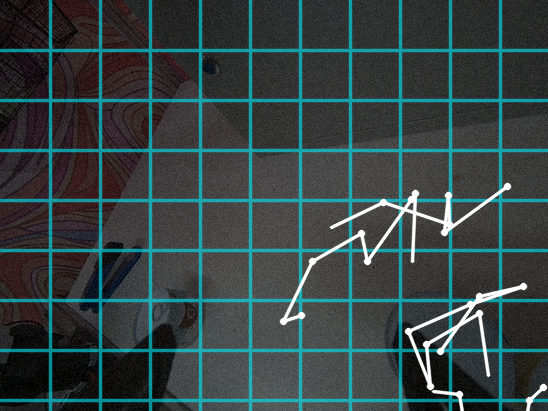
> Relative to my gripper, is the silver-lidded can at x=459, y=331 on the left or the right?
right
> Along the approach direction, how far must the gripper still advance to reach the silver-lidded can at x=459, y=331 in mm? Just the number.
45
